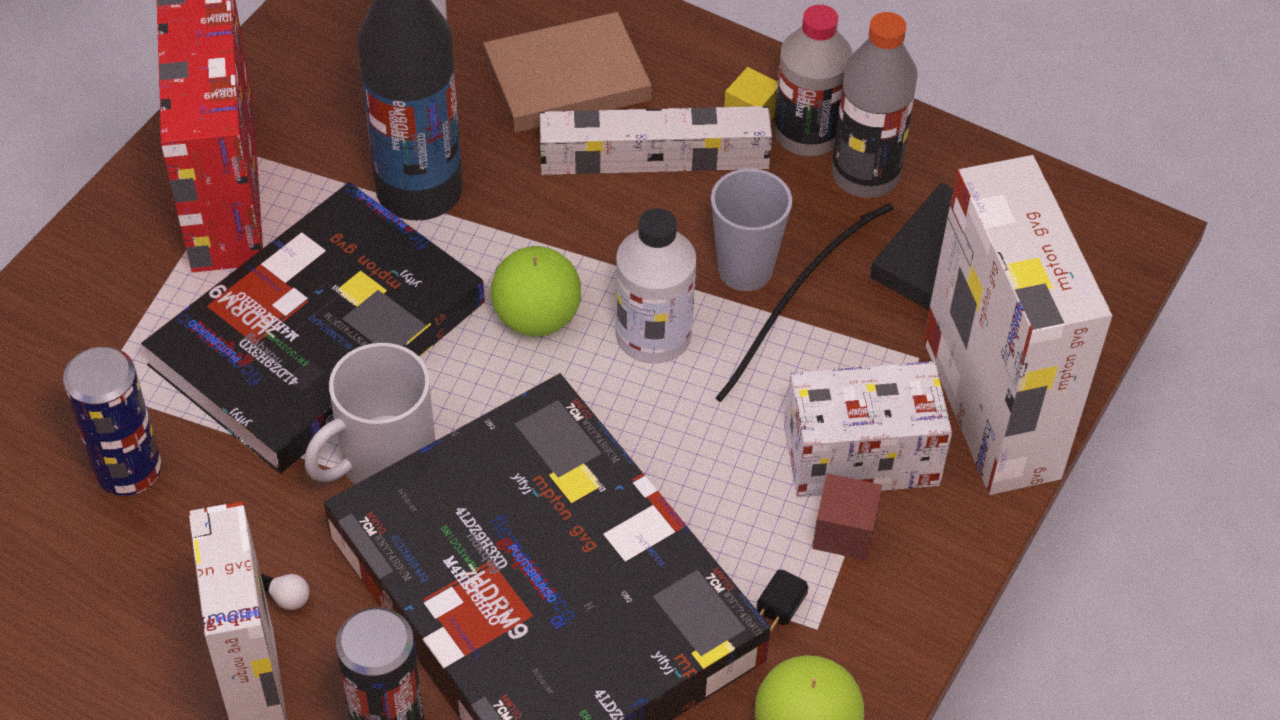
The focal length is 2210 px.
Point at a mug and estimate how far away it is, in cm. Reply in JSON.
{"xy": [374, 396], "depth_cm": 175.7}
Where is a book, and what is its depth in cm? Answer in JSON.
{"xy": [309, 320], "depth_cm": 180.4}
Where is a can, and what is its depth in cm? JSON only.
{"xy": [113, 420], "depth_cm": 165.1}
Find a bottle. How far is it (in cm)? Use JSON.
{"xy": [875, 110], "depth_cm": 184.4}
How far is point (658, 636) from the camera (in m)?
1.609
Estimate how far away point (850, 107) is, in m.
1.859
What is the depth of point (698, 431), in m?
1.782
